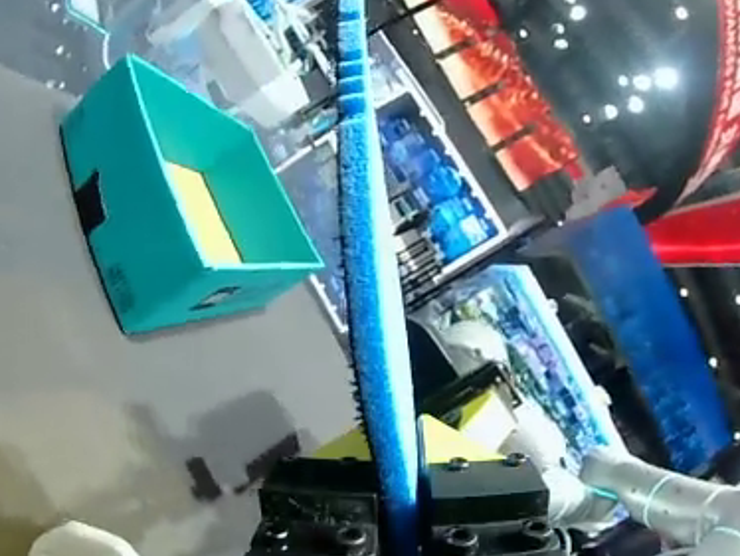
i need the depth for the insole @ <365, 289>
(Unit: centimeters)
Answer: approximately 7.6 centimeters
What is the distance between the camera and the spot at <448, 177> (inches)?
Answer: approximately 242.1 inches
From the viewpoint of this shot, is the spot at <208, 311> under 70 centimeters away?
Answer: yes
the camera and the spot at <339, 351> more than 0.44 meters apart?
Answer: yes
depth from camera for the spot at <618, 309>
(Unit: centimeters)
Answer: approximately 214.9 centimeters
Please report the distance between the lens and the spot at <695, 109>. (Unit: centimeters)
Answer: approximately 354.6 centimeters
